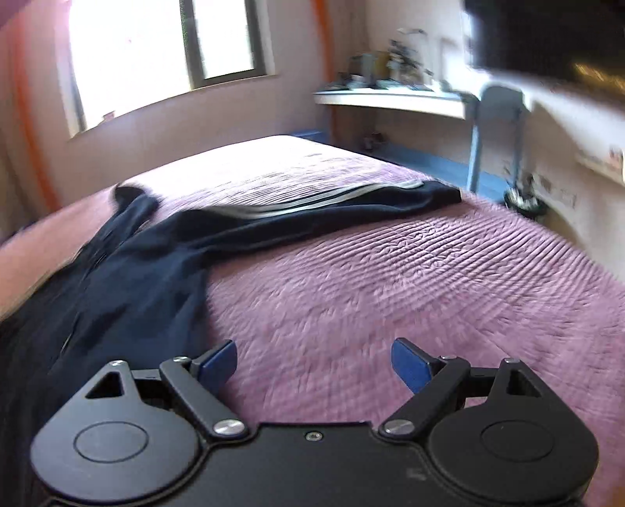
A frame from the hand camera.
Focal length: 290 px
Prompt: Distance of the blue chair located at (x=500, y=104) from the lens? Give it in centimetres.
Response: 104.2 cm

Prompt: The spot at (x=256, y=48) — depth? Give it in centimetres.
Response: 175.0 cm

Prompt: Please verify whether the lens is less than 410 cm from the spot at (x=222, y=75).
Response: yes

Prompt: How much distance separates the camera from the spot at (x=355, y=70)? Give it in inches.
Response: 78.3 in

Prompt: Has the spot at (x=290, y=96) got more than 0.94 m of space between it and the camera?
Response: yes

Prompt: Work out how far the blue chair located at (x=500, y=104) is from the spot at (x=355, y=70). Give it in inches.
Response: 56.1 in

